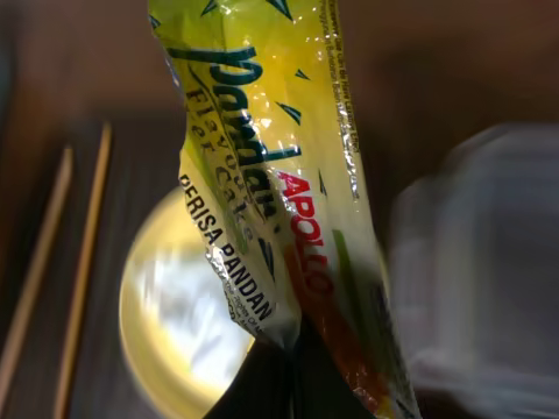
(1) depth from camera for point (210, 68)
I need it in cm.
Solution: Roughly 7.5 cm.
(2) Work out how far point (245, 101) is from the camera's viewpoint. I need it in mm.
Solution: I'd say 78 mm.
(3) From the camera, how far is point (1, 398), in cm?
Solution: Looks like 28.9 cm.
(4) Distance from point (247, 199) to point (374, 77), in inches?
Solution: I get 10.8 in.
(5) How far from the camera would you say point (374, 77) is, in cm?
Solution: It's roughly 31.8 cm from the lens.
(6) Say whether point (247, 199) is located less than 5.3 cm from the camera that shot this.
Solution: no
